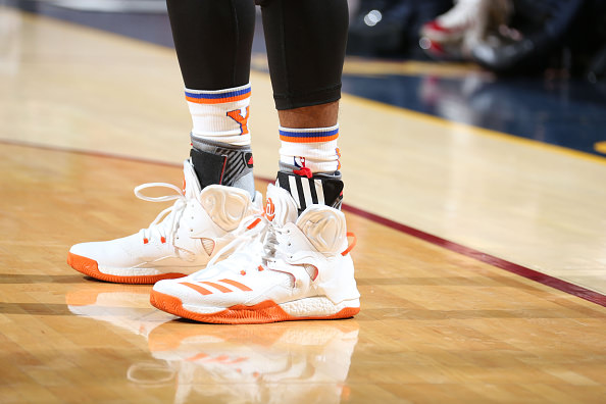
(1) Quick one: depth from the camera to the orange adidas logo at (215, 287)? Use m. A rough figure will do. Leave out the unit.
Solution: 2.2
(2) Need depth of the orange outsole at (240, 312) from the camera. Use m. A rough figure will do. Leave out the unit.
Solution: 2.2
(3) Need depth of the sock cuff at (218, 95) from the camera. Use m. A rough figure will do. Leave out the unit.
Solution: 2.4
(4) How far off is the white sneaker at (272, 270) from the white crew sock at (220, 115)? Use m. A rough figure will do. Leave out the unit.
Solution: 0.3
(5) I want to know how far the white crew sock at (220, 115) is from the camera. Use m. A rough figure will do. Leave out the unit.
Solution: 2.4
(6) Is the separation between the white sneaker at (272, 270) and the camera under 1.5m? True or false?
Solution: false
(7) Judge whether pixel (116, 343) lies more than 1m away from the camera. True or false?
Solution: true
